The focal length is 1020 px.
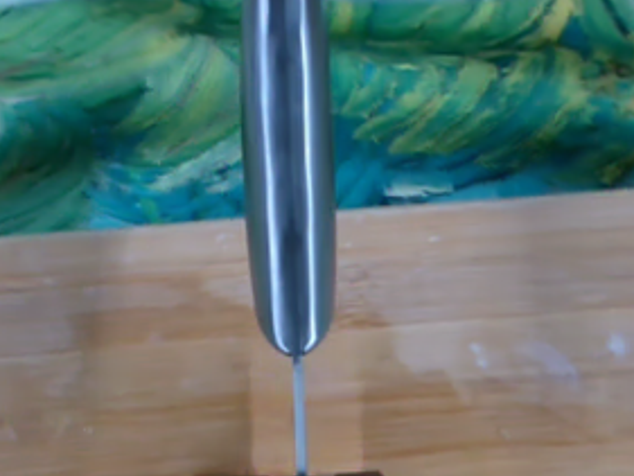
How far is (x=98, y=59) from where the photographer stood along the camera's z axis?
1.114ft

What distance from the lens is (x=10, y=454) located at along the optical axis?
12.16 inches

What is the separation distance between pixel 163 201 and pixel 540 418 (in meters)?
0.140

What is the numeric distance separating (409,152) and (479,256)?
4.4 centimetres

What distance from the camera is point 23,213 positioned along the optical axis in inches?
13.40

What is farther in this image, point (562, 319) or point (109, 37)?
point (109, 37)

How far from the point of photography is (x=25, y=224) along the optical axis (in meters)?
0.340

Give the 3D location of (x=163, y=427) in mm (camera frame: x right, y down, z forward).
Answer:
(-47, 58, 311)

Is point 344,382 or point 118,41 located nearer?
point 344,382

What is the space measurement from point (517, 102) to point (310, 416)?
0.119m

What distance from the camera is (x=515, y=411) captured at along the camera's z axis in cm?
30.2

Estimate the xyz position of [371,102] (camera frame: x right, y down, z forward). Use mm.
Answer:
(18, -44, 329)

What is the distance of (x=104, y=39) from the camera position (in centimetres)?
34.2

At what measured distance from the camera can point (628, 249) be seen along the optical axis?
12.12 inches

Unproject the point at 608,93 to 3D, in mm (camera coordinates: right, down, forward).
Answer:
(94, -46, 328)

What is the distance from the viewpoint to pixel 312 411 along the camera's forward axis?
0.307m

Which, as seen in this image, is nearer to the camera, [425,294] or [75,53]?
[425,294]

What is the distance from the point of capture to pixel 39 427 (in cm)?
31.0

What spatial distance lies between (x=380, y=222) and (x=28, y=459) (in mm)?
129

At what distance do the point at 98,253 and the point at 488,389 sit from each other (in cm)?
12.9

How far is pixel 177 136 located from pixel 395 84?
7.5cm
